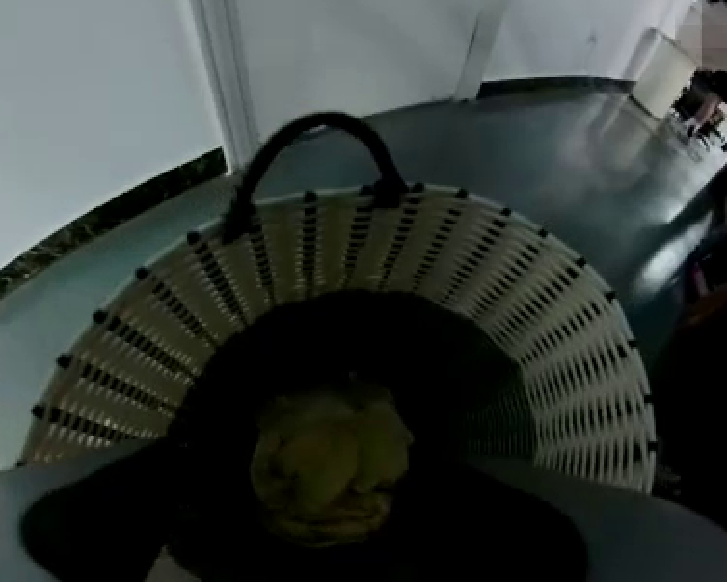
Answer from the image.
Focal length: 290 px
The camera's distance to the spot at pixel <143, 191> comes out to 62.8 cm.
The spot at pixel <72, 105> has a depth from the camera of 35.7 cm.
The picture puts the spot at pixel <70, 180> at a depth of 45.7 cm.
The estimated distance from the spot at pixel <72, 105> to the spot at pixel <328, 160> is 66.6 cm.
